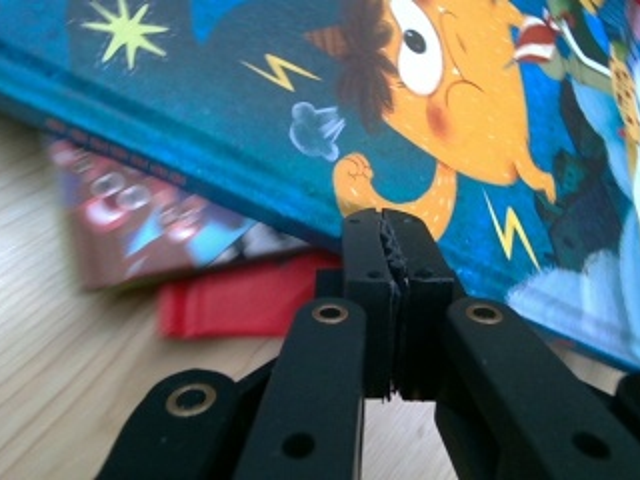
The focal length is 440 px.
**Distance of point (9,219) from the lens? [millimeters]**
104 millimeters

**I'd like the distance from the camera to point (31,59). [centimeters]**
8.3 centimeters

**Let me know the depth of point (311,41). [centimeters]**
11.2 centimeters

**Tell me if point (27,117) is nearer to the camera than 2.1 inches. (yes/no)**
no

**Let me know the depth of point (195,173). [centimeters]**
9.2 centimeters

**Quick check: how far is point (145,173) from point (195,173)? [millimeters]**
10 millimeters

